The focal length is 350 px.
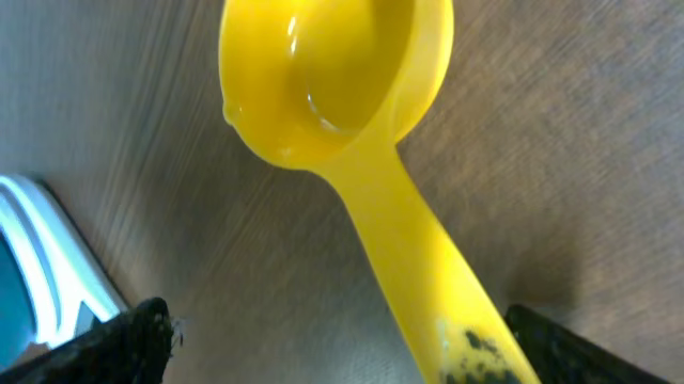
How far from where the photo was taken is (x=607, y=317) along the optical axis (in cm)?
8.9

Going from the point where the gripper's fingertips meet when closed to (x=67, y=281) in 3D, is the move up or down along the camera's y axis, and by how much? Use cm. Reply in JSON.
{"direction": "down", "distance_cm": 3.1}

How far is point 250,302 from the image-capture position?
17.3 cm

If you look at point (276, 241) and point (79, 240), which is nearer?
point (276, 241)

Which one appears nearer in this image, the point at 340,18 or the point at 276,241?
the point at 340,18

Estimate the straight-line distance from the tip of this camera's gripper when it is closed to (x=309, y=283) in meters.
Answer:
0.053

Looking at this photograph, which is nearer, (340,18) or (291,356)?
(340,18)

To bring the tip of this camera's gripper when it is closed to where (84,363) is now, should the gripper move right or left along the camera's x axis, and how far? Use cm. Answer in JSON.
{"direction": "left", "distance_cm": 4.7}

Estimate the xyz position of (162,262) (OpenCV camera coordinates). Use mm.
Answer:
(-108, 44, 213)

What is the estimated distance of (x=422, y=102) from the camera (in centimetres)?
9.9

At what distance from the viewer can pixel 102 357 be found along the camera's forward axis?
0.225ft

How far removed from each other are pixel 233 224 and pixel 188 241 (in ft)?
0.142

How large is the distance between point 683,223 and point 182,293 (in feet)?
0.731

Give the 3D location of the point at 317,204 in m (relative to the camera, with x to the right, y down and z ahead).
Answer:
(-0.008, 0.005, 0.134)

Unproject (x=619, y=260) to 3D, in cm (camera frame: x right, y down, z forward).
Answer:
(6.9, 1.7, 8.5)

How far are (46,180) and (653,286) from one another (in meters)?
0.390

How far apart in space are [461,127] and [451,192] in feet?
0.064

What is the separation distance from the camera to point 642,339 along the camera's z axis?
0.283 feet

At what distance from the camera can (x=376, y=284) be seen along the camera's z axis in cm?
12.7

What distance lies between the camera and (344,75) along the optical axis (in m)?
0.110

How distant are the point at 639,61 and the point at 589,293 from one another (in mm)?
57

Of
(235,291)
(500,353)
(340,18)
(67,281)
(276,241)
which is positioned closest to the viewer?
(500,353)

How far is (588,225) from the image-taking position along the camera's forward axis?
87 millimetres

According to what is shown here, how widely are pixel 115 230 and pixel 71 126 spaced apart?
8.0 cm

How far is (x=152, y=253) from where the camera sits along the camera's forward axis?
218 mm

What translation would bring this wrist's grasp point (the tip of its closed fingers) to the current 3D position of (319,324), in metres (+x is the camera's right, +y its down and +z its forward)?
(-0.008, 0.023, 0.055)

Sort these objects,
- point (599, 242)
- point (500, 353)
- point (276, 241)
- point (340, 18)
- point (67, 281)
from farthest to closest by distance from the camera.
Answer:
1. point (67, 281)
2. point (276, 241)
3. point (340, 18)
4. point (599, 242)
5. point (500, 353)
